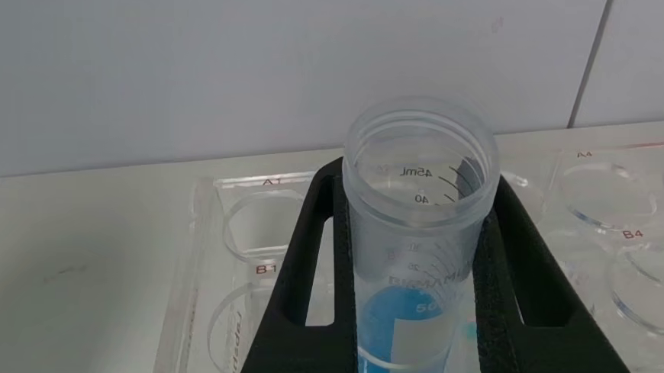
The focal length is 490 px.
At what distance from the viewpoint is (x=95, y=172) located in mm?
299

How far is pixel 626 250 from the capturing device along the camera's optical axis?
23.2 cm

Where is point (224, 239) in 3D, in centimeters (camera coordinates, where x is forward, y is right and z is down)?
(25.5, -5.4, 2.7)

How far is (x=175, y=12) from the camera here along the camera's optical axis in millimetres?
230

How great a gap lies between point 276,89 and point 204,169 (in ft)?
0.212

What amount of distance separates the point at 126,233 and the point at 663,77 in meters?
0.316

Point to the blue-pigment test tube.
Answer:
[415,223]

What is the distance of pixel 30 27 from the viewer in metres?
0.233

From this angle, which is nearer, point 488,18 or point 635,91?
point 488,18

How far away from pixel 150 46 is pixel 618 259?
0.816 ft

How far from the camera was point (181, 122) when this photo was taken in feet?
0.902

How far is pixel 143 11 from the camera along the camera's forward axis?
22.9cm

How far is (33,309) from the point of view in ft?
0.805

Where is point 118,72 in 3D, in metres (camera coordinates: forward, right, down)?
(0.252, -0.106, -0.057)

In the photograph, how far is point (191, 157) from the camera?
0.966 feet

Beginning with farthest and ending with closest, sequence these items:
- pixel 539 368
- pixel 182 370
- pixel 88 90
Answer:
pixel 88 90 → pixel 182 370 → pixel 539 368

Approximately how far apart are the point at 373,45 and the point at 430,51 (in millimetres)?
30

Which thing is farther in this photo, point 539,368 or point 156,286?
point 156,286
